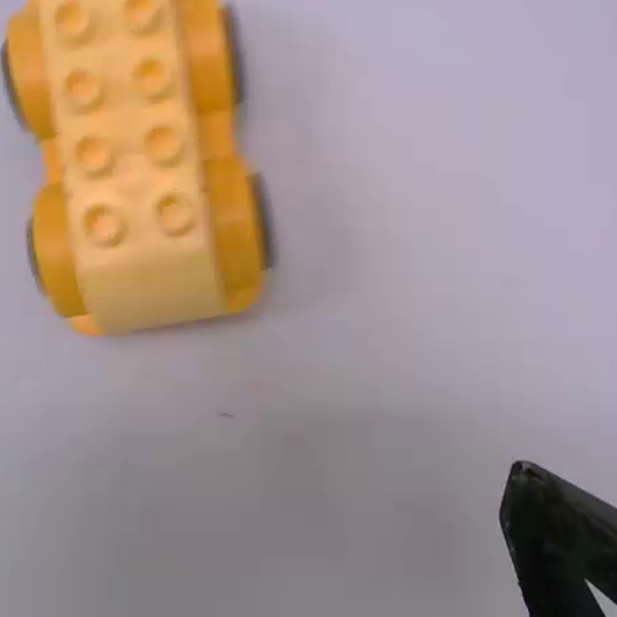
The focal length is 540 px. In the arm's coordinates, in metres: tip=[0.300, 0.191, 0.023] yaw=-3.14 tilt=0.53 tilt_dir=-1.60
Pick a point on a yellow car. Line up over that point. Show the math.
Yellow car: at (133, 150)
Going straight down, the gripper lands at: (241, 435)
Error right in the picture ≈ -0.025 m
Error up in the picture ≈ 0.072 m
Picture right, in the arm's axes = (cos(yaw), sin(yaw)) = (cos(-3.14), sin(-3.14)) = (-1.000, -0.002)
Picture up, in the arm's axes = (-sin(yaw), cos(yaw)) = (0.002, -1.000)
Move = error right × picture right + error up × picture up = -0.025 × (-1.000, -0.002) + 0.072 × (0.002, -1.000) = (0.025, -0.072) m
Target = tip + move = (0.300, 0.191) + (0.025, -0.072) = (0.325, 0.119) m
Length of the move = √(0.025² + (-0.072)²) = 0.076 m
Lined up already (within 0.02 m)? 0.076 ≥ 0.02, so no
